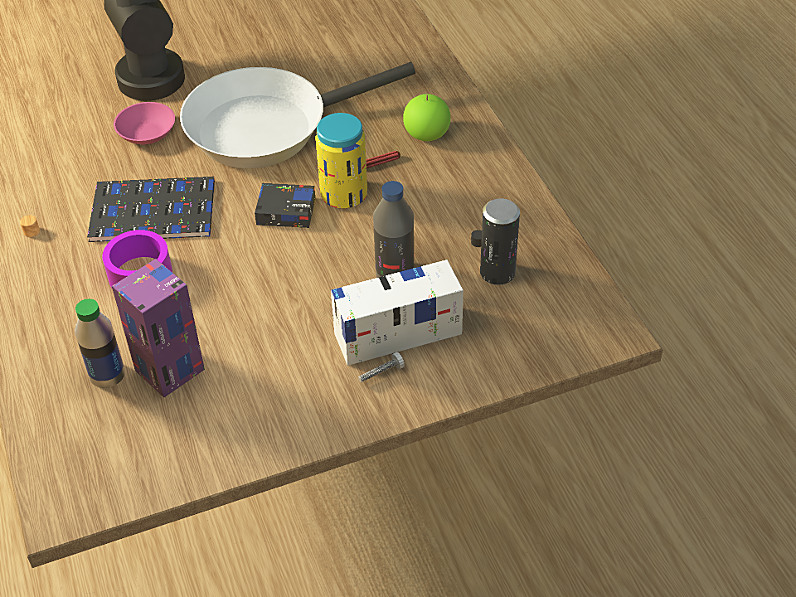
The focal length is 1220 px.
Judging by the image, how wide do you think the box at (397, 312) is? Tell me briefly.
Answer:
For the box at (397, 312), the width is 0.4 ft.
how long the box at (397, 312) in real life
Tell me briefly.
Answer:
Along its longest axis, the box at (397, 312) measures 0.6 ft.
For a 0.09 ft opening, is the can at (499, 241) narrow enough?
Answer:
no
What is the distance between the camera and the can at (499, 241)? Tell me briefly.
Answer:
From the lens, the can at (499, 241) is about 5.8 ft away.
